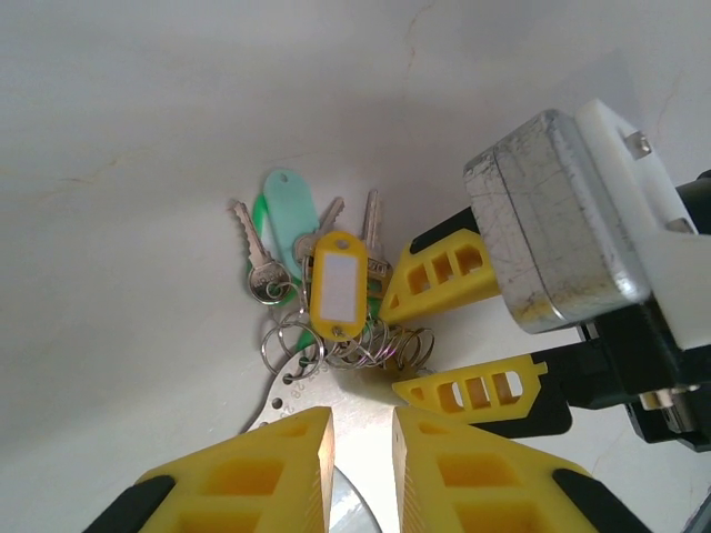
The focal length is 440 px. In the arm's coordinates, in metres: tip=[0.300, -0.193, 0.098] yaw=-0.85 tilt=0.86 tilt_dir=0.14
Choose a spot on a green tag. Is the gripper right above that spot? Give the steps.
Green tag: pixel (284, 202)
Spot straight below the gripper: (243, 406)
Error right in the image ~ 0.012 m
Error up in the image ~ 0.082 m
Image right, in the arm's axes = (cos(yaw), sin(yaw)) = (cos(-0.85), sin(-0.85)) = (0.660, -0.751)
Image up, in the arm's axes = (-sin(yaw), cos(yaw)) = (0.751, 0.660)
Move = error right * image right + error up * image up = 0.012 * (0.660, -0.751) + 0.082 * (0.751, 0.660) = (0.070, 0.045) m
Target = tip + move = (0.300, -0.193) + (0.070, 0.045) = (0.370, -0.148) m
Length of the move = sqrt(0.070**2 + 0.045**2) = 0.083 m
Lined up (within 0.02 m)? 0.083 >= 0.02, so no
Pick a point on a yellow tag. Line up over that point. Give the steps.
Yellow tag: pixel (337, 282)
Spot straight below the gripper: (243, 406)
Error right in the image ~ 0.030 m
Error up in the image ~ 0.046 m
Image right, in the arm's axes = (cos(yaw), sin(yaw)) = (cos(-0.85), sin(-0.85)) = (0.660, -0.751)
Image up, in the arm's axes = (-sin(yaw), cos(yaw)) = (0.751, 0.660)
Move = error right * image right + error up * image up = 0.030 * (0.660, -0.751) + 0.046 * (0.751, 0.660) = (0.054, 0.008) m
Target = tip + move = (0.300, -0.193) + (0.054, 0.008) = (0.354, -0.185) m
Length of the move = sqrt(0.054**2 + 0.008**2) = 0.055 m
Already lined up (within 0.02 m)? 0.055 >= 0.02, so no
